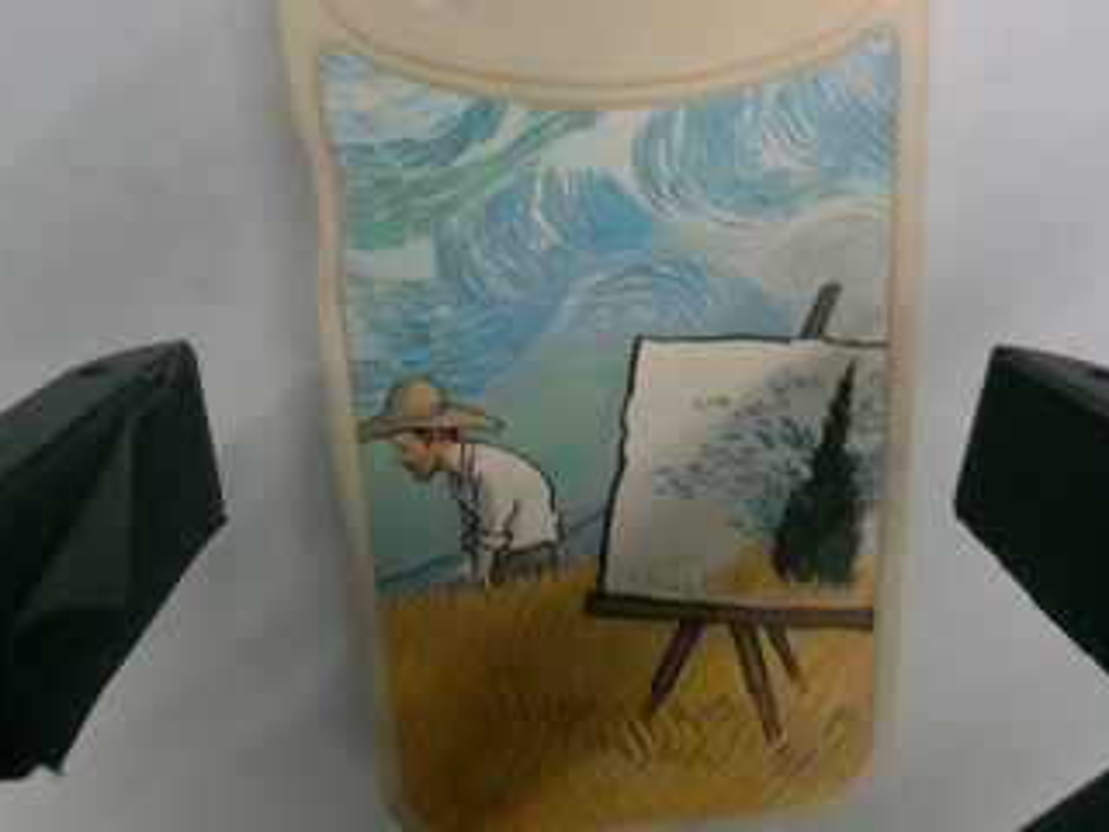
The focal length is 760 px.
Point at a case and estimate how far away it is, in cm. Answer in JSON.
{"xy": [608, 431], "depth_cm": 10.1}
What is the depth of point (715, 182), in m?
0.096
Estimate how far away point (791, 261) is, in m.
0.098
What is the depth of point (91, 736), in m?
0.118
